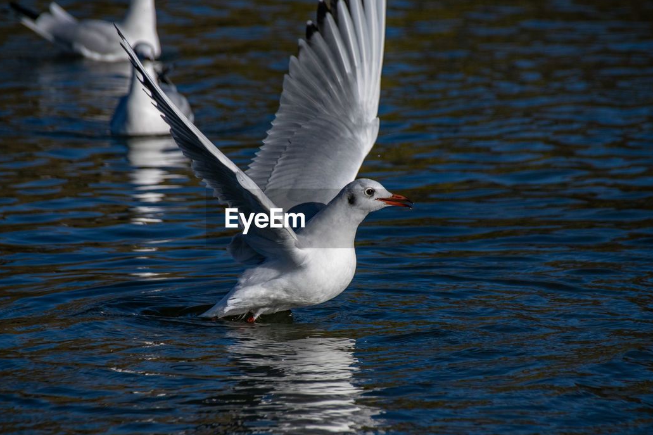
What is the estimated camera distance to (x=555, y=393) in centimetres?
558

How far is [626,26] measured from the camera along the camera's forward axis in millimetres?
16091

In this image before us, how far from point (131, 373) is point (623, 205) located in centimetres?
499

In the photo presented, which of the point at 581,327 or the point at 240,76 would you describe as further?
the point at 240,76

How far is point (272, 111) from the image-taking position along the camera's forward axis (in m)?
12.3

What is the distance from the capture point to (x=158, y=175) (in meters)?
10.3

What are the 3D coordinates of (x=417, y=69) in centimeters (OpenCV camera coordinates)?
(120, -196, 1408)

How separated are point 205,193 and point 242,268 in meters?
2.08

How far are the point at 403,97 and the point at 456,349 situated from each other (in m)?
6.97

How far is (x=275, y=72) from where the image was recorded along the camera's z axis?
14049mm

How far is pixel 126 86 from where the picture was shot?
14.3m

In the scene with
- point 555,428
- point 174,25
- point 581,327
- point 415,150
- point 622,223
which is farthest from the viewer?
point 174,25

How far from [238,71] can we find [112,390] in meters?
8.99

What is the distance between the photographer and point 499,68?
45.6 feet

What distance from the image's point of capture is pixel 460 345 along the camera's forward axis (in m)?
6.30

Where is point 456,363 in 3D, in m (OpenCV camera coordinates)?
(0.74, 0.82, 6.02)

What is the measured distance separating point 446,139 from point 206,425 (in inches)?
258

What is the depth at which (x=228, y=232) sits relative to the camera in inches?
351

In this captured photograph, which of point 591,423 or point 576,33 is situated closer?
point 591,423

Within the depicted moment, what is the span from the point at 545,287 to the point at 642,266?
867mm

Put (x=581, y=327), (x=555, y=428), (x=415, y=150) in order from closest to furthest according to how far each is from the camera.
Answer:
(x=555, y=428), (x=581, y=327), (x=415, y=150)

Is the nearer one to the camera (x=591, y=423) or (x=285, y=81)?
(x=591, y=423)

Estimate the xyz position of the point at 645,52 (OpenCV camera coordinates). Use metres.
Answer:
(4.34, -2.24, 14.53)
